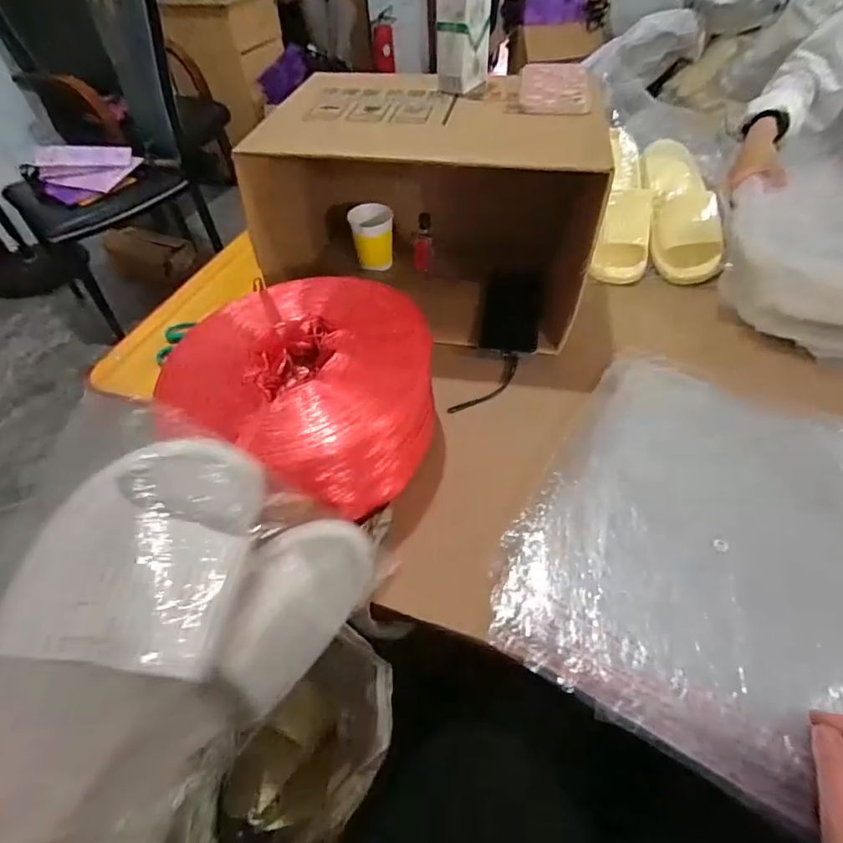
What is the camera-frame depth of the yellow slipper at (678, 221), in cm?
77.4
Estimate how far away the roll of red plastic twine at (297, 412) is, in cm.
55.1
